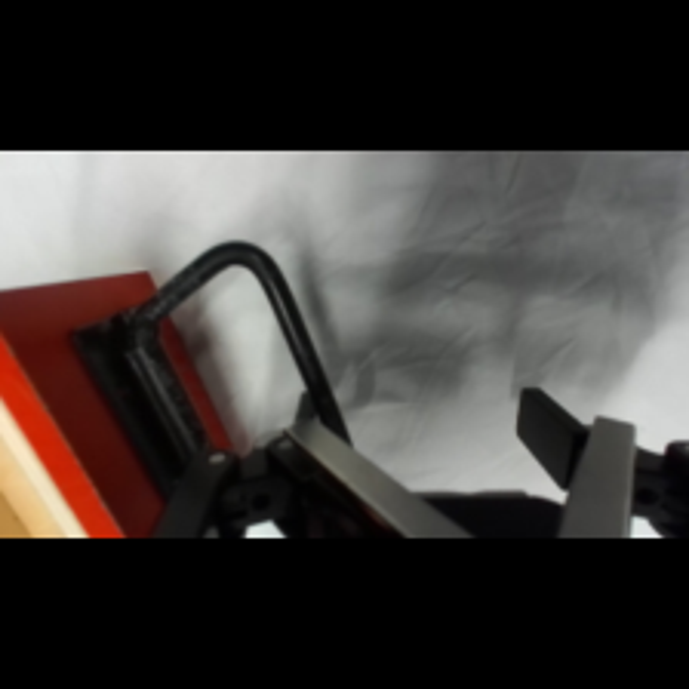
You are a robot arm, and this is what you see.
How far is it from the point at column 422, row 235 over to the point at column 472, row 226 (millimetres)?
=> 20mm
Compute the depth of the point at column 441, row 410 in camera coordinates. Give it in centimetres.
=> 17.8cm
